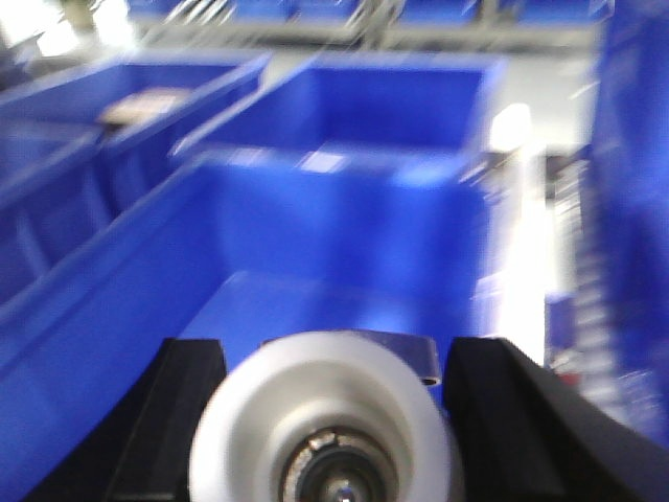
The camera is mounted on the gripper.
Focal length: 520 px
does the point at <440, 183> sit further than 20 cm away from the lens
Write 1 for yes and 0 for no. 1
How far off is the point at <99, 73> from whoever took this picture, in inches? It's 37.8 in away.
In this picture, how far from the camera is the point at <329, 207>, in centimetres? The depth is 54.0 cm.
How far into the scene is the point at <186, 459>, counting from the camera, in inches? It's 3.2 in away.
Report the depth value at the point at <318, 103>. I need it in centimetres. It's about 92.9 cm away.
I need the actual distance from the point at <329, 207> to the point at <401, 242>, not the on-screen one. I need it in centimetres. About 8.3 cm, straight-line.
